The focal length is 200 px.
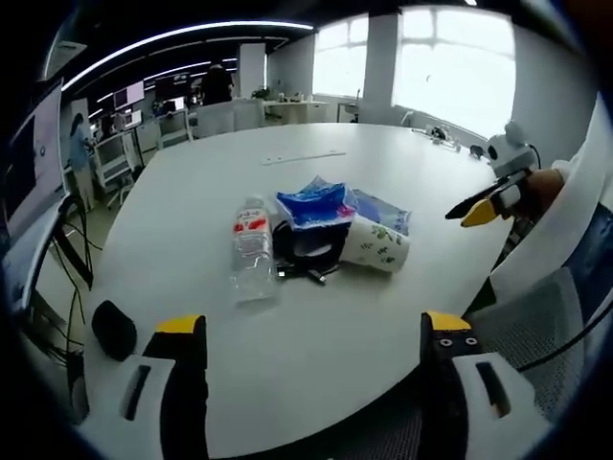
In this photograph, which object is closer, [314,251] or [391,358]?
[391,358]

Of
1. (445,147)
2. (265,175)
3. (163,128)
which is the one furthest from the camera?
(163,128)

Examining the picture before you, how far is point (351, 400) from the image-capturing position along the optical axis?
0.137 metres

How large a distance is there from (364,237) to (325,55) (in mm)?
4700

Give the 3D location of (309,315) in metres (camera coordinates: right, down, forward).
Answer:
(-0.004, 0.099, 0.214)

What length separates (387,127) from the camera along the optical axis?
1277 mm

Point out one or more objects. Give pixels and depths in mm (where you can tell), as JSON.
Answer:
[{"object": "white paper cup", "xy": [377, 245], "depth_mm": 236}, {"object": "thin strip", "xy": [305, 155], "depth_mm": 624}, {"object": "clear water bottle", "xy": [252, 247]}, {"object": "white round table", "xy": [192, 182], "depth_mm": 465}, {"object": "blue packet", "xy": [316, 204], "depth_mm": 318}, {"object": "flat blue-and-white bag", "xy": [383, 211], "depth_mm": 373}]

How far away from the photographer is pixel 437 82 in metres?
1.678

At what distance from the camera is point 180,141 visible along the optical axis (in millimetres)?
2014

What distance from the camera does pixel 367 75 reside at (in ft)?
8.112

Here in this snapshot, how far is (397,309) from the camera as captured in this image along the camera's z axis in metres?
0.220

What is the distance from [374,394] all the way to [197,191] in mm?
509

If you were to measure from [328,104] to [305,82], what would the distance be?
161.5 centimetres

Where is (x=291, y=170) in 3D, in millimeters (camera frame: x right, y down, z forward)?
(-58, -156, 524)

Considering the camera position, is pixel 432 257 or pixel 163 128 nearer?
pixel 432 257

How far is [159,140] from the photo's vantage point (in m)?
1.818

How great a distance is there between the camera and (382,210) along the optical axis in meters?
0.375

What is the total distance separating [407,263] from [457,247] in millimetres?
134
